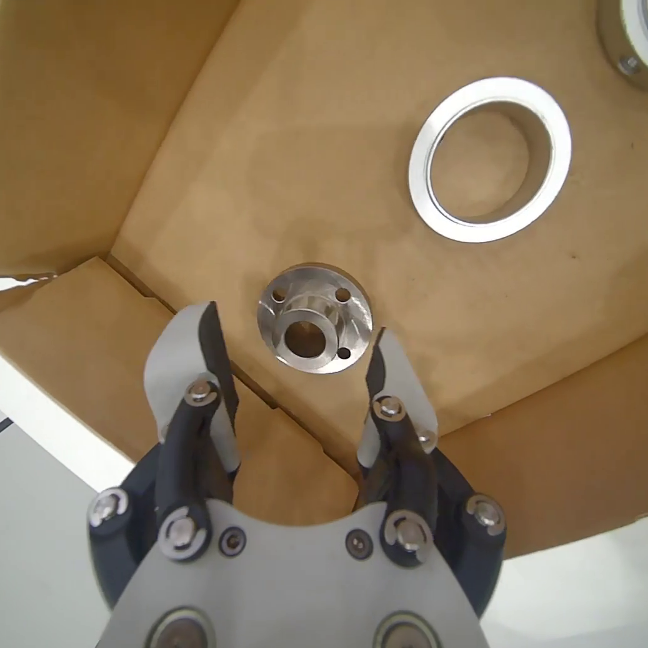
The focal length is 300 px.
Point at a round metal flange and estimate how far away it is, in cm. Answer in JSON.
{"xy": [315, 315], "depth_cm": 12.4}
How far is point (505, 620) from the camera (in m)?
0.25
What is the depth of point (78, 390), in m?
0.13
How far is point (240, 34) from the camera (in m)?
0.10
